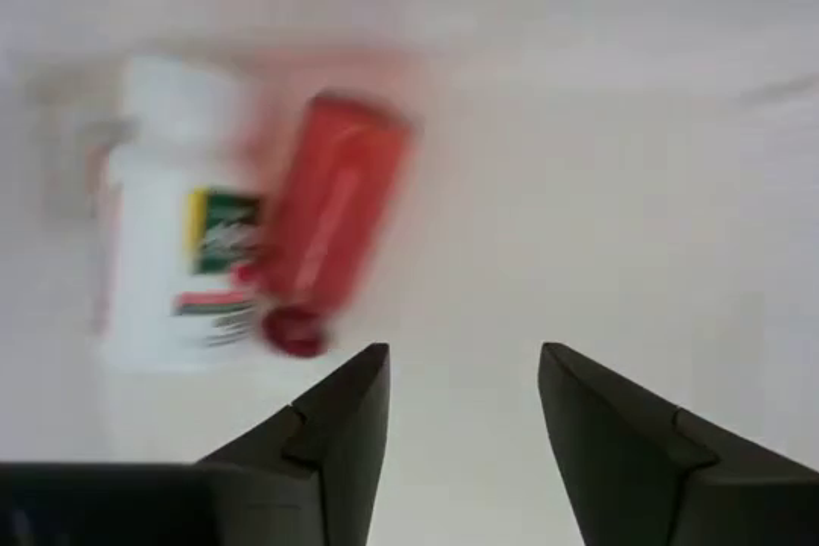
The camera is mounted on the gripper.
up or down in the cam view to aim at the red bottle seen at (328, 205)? That's a move up.
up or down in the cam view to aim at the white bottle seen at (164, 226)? That's a move up.
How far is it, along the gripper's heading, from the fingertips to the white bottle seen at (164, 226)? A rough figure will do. The white bottle seen at (164, 226): 70 millimetres.
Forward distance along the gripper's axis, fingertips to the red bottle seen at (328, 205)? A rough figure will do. The red bottle seen at (328, 205) is 79 millimetres ahead.
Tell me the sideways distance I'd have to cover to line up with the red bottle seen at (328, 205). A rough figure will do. For the red bottle seen at (328, 205): 38 millimetres to the left.
